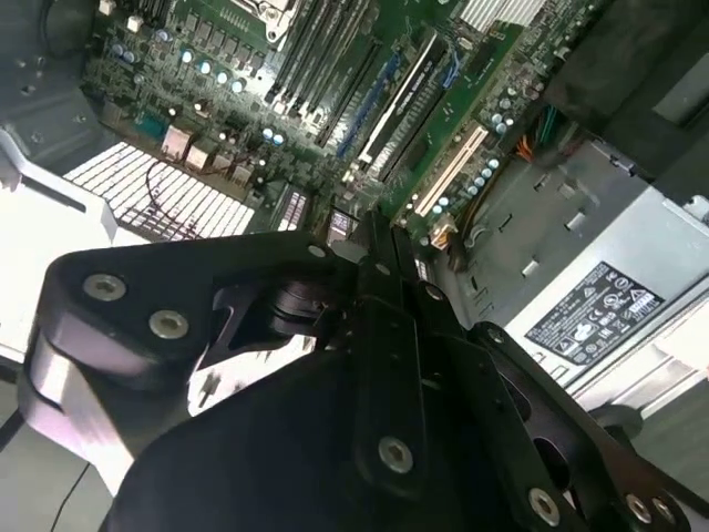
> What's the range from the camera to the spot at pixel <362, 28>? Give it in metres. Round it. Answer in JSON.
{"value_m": 0.31}
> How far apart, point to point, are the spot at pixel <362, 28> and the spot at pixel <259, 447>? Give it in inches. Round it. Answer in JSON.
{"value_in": 12}
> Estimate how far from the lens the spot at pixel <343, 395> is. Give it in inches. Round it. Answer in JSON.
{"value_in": 3}
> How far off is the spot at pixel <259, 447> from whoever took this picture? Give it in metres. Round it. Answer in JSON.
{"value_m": 0.06}
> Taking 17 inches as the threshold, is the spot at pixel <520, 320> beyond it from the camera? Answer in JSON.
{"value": false}
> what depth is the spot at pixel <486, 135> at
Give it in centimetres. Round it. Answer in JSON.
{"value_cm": 34}
